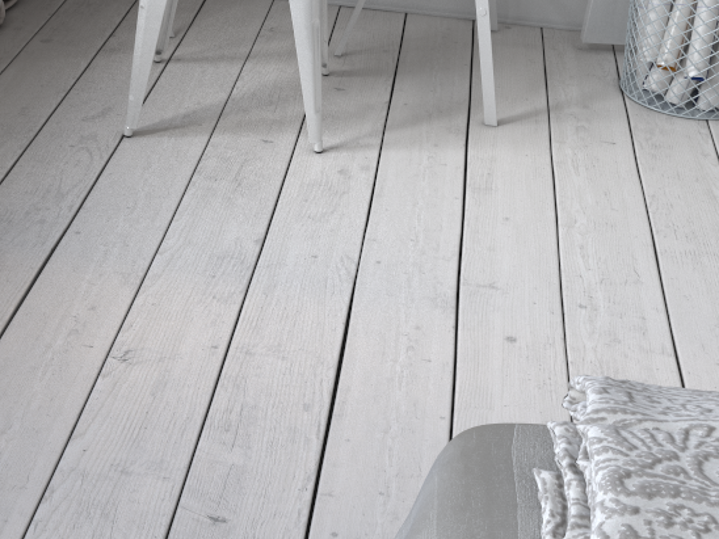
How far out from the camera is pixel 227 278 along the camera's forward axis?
1.95 m

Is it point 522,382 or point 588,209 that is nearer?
point 522,382

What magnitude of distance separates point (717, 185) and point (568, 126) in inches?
13.5

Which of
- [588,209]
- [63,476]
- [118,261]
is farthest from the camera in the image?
[588,209]

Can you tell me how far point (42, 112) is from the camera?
95.1 inches

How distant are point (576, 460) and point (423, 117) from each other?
1819 mm

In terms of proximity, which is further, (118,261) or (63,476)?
(118,261)

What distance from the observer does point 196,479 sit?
1.53 metres

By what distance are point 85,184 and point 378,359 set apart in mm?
727

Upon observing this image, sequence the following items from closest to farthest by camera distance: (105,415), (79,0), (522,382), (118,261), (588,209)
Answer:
(105,415)
(522,382)
(118,261)
(588,209)
(79,0)

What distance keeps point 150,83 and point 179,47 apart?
0.71 ft

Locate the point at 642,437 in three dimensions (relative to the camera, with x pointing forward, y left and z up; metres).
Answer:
(0.78, -0.18, -0.11)

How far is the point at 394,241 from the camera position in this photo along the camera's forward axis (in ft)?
6.90

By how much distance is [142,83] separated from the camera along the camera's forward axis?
2.30m

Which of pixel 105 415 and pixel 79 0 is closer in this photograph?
pixel 105 415

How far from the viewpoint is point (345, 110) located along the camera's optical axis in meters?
2.55

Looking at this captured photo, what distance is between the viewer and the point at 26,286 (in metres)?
1.87

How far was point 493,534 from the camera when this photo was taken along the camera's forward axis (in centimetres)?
77

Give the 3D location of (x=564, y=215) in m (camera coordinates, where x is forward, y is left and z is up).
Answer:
(2.24, -0.38, 0.10)

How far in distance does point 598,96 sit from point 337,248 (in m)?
0.95

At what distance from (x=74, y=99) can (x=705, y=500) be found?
2.01 meters

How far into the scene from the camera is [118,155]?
2284mm

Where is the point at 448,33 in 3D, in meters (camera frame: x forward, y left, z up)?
(2.99, -0.22, 0.59)
